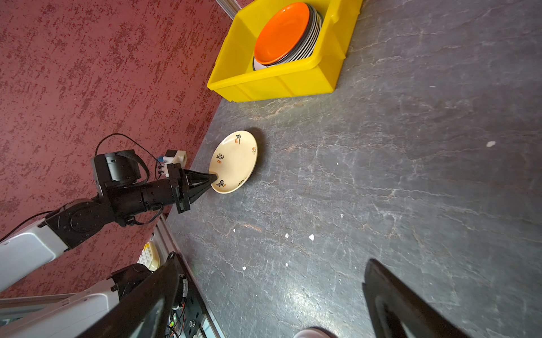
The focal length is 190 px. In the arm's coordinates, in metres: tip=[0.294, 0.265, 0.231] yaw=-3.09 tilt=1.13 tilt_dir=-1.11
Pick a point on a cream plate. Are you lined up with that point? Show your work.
Cream plate: pixel (232, 164)
Spot straight below the gripper: (377, 274)
Error right in the image ≈ -0.270 m
Error up in the image ≈ 0.233 m
Image right, in the arm's axes = (cos(yaw), sin(yaw)) = (cos(-3.09), sin(-3.09)) = (-0.999, -0.052)
Image up, in the arm's axes = (-sin(yaw), cos(yaw)) = (0.052, -0.999)
Move = error right · image right + error up · image up = -0.270 · (-0.999, -0.052) + 0.233 · (0.052, -0.999) = (0.282, -0.219) m
New position = tip + move = (0.294, 0.265) + (0.282, -0.219) = (0.576, 0.046) m
Length of the move = √(0.282² + (-0.219)²) = 0.357 m
Lined up (within 0.02 m)? 0.357 ≥ 0.02, so no
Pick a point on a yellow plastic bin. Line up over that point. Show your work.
Yellow plastic bin: pixel (307, 76)
Spot straight below the gripper: (377, 274)
Error right in the image ≈ -0.020 m
Error up in the image ≈ 0.294 m
Image right, in the arm's axes = (cos(yaw), sin(yaw)) = (cos(-3.09), sin(-3.09)) = (-0.999, -0.052)
Image up, in the arm's axes = (-sin(yaw), cos(yaw)) = (0.052, -0.999)
Move = error right · image right + error up · image up = -0.020 · (-0.999, -0.052) + 0.294 · (0.052, -0.999) = (0.035, -0.293) m
New position = tip + move = (0.294, 0.265) + (0.035, -0.293) = (0.329, -0.028) m
Length of the move = √(0.035² + (-0.293)²) = 0.295 m
Lined up already (within 0.02 m)? 0.295 ≥ 0.02, so no
